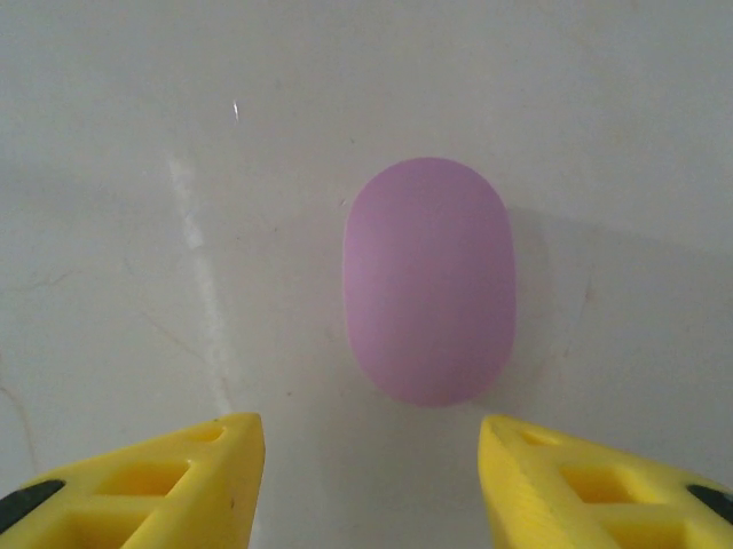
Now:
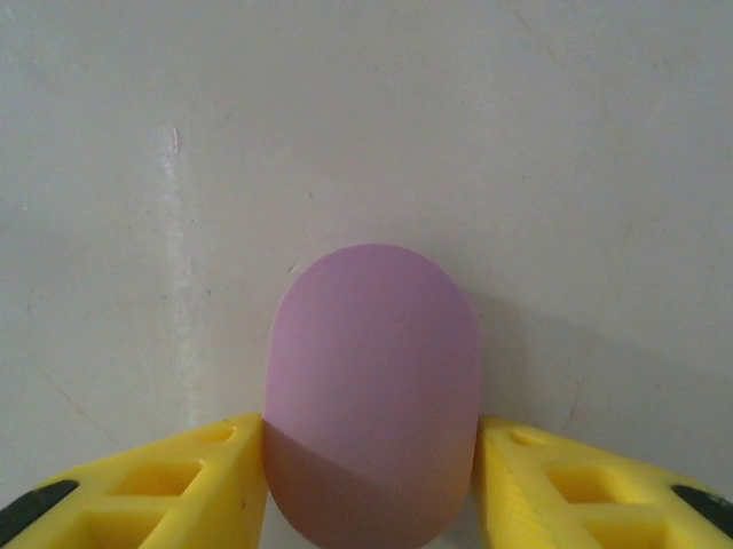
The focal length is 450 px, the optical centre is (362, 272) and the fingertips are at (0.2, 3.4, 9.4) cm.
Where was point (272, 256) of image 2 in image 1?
[325, 195]
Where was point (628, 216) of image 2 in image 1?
[616, 129]
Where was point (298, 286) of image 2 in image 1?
[356, 198]
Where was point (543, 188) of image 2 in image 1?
[542, 114]
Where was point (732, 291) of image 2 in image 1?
[711, 180]
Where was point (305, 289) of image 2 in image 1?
[362, 200]
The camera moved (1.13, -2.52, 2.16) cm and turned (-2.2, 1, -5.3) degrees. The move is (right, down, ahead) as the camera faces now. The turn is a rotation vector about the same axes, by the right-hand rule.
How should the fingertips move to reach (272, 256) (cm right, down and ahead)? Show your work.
Match in image 1: (325, 195)
Lens distortion: small
Corrected for the turn = (325, 195) rotated by (2.2, -1, 5.3) degrees = (325, 173)
Parallax in y = 173 - 256 = -83 px
Pixels from centre = 173 - 272 = -99 px
Depth = (focal length * move down - pixels from centre * move ahead) / parallax = (450 * (-2.52) - (-99) * 2.16) / (-83) = (-1134 - (-213.84)) / (-83) = -920.16 / (-83) = 11.1 cm
Right of the camera = (x - centre x) * depth / focal length = (272 - 362) * 11.1 / 450 = -2.2 cm
Down from the camera = (y - centre y) * depth / focal length = (256 - 272) * 11.1 / 450 = -0.4 cm
From the fingertips = (right, down, depth) - fingertips = (-2.2, -0.4, 11.1) - (0.2, 3.4, 9.4) = (-2.4, -3.8, 1.7) cm
If I closed now, would that point be between the fingertips? no
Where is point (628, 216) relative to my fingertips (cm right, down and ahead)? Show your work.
Match in image 1: (616, 129)
Lens distortion: small
Corrected for the turn = (616, 129) rotated by (2.2, -1, 5.3) degrees = (622, 135)
Parallax in y = 135 - 216 = -81 px
Pixels from centre = 135 - 272 = -137 px
Depth = (focal length * move down - pixels from centre * move ahead) / parallax = (450 * (-2.52) - (-137) * 2.16) / (-81) = (-1134 - (-295.92)) / (-81) = -838.08 / (-81) = 10.3 cm
Right of the camera = (x - centre x) * depth / focal length = (628 - 362) * 10.3 / 450 = 6.1 cm
Down from the camera = (y - centre y) * depth / focal length = (216 - 272) * 10.3 / 450 = -1.3 cm
From the fingertips = (right, down, depth) - fingertips = (6.1, -1.3, 10.3) - (0.2, 3.4, 9.4) = (5.9, -4.7, 0.9) cm
If I closed now, would that point be between the fingertips? no
